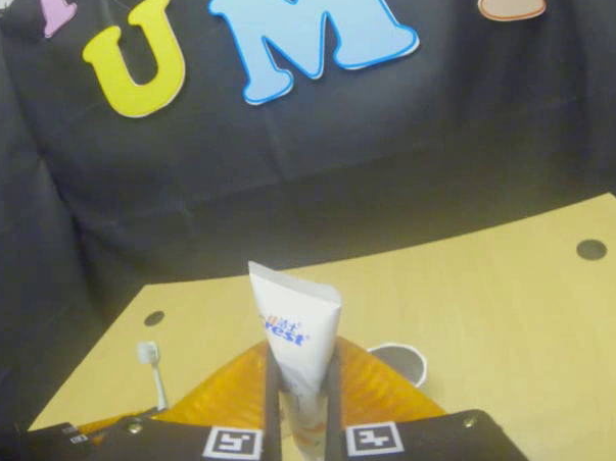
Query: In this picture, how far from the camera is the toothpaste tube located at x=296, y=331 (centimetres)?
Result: 11.5 cm
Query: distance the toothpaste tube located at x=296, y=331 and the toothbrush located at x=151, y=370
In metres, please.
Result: 0.541 m
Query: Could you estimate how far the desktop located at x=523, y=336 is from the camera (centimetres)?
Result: 33.5 cm
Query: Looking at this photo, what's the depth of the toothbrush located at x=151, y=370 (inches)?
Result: 19.7 in
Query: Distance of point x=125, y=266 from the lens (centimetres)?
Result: 94.2 cm
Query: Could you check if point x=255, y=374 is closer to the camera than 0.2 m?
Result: yes
